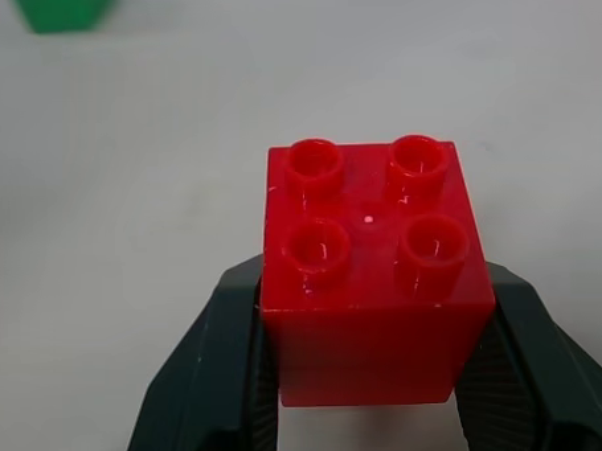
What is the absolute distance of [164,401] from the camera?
0.063 meters

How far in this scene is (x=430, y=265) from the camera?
0.213 ft

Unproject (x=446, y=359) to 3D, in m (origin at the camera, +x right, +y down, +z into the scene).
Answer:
(0.022, 0.020, 0.078)

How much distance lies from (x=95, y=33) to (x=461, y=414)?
0.201 meters

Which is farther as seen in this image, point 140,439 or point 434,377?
point 434,377

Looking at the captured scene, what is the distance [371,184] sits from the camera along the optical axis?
0.259 ft

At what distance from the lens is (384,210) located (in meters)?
0.076

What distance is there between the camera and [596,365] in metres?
0.064

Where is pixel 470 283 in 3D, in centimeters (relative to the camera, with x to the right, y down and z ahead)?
(2.3, 0.8, 7.0)

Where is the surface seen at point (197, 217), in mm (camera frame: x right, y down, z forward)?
(-27, -2, 137)

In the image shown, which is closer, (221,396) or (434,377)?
(221,396)

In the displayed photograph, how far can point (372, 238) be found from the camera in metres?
0.073

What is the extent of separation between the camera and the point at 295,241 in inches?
2.77

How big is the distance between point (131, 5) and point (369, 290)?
203 mm

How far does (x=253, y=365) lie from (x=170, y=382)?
0.034ft

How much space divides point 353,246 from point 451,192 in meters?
0.017

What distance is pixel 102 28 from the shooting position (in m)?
0.215

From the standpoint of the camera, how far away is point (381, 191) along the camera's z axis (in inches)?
3.08
